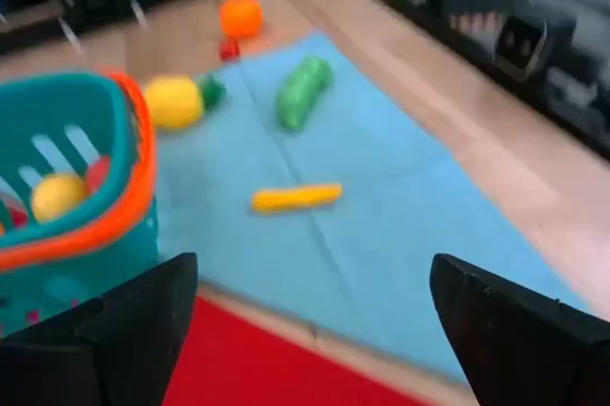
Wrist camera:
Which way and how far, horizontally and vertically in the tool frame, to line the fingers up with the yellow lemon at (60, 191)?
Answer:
You'd move 0.177 m to the left and 0.026 m down.
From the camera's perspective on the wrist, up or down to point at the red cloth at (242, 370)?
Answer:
Down, toward the red cloth at (242, 370).
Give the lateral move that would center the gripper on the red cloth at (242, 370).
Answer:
Probably 0.032 m to the left.
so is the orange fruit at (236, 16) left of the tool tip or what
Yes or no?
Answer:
Yes
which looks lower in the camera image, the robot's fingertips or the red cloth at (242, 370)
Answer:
The red cloth at (242, 370) is lower in the camera image.
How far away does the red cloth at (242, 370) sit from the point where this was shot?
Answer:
0.201 m.
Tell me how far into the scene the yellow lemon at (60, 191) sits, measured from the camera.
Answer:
That's 0.273 m.
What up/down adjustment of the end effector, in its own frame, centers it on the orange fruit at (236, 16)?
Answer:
Approximately 0.123 m up.
